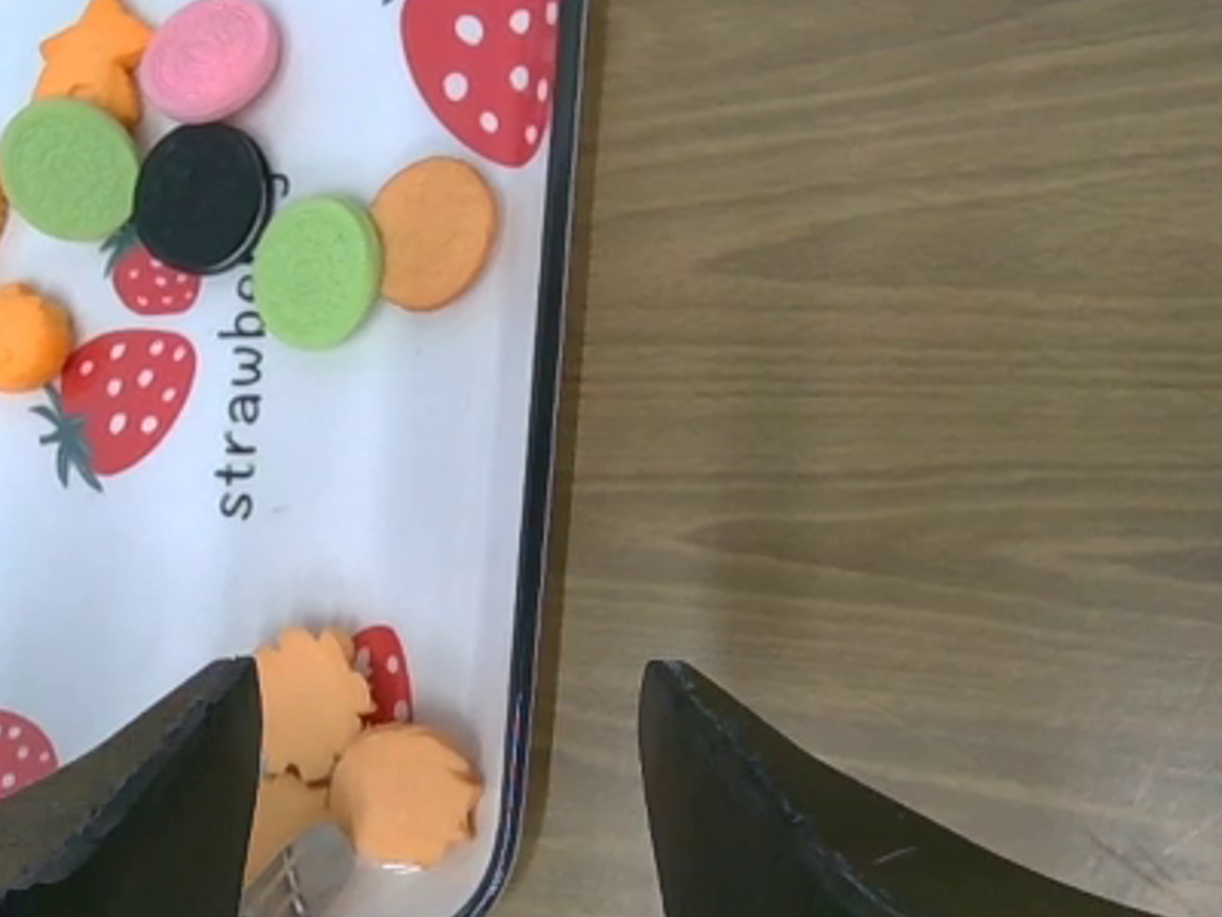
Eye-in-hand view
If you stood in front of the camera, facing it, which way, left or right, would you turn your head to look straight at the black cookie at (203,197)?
right
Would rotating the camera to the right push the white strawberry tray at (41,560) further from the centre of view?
yes
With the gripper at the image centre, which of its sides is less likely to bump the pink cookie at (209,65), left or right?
right
